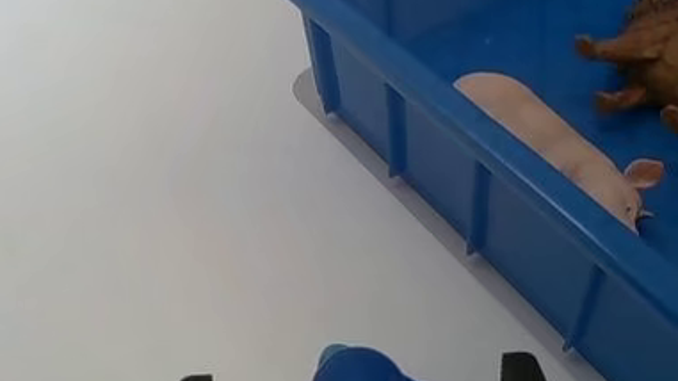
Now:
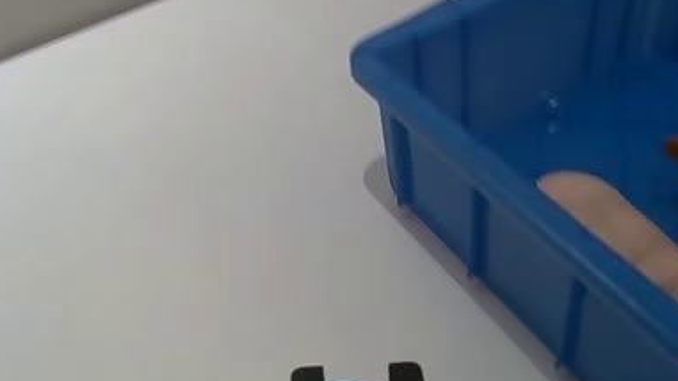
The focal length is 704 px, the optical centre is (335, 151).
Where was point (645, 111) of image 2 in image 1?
[564, 17]
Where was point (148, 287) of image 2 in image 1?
[83, 198]
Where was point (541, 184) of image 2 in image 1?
[457, 83]
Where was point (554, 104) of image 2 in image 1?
[477, 10]
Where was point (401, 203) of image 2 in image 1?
[328, 110]
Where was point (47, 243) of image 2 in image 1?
out of view
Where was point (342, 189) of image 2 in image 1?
[272, 99]
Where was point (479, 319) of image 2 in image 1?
[401, 214]
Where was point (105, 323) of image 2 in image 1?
[41, 233]
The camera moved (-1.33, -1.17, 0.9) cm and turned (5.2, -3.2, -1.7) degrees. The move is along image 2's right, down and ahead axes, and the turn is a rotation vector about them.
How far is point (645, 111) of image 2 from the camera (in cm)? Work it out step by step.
Match in image 1: (564, 17)
Lens distortion: small
Corrected for the turn = (564, 17) rotated by (-5.2, 3.2, 1.7) degrees = (608, 88)
Parallax in x = 608 - 645 = -37 px
Pixels from centre = 608 - 335 = 273 px
Depth = (focal length × move right - pixels from centre × move ahead) / parallax = (704 × (-1.33) - 273 × 0.9) / (-37) = (-936.32 - 245.7) / (-37) = -1182.02 / (-37) = 31.9 cm
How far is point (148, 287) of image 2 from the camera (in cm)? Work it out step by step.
Match in image 1: (83, 198)
Lens distortion: small
Corrected for the turn = (83, 198) rotated by (-5.2, 3.2, 1.7) degrees = (122, 254)
Parallax in y = 254 - 287 = -33 px
Pixels from centre = 254 - 151 = 103 px
Depth = (focal length × move down - pixels from centre × move ahead) / parallax = (704 × (-1.17) - 103 × 0.9) / (-33) = (-823.68 - 92.7) / (-33) = -916.38 / (-33) = 27.8 cm
